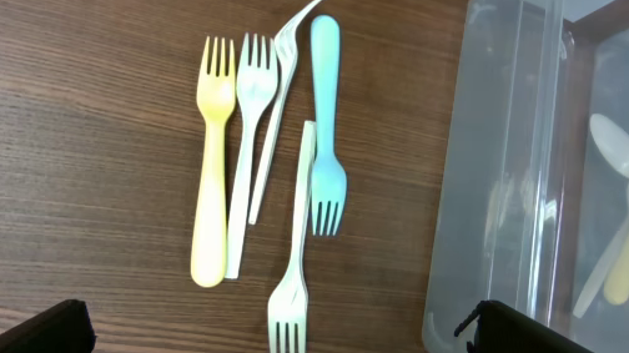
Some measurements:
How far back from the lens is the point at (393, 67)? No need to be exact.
approximately 32cm

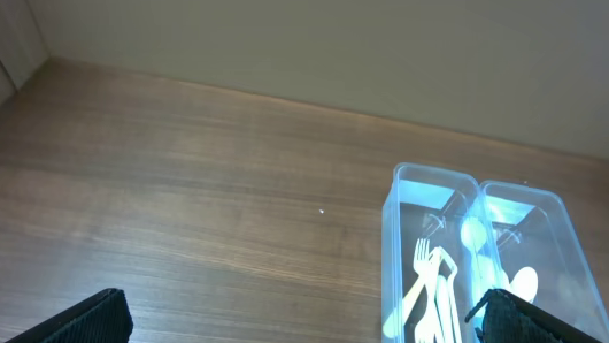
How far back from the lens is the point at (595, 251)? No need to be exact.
approximately 63cm

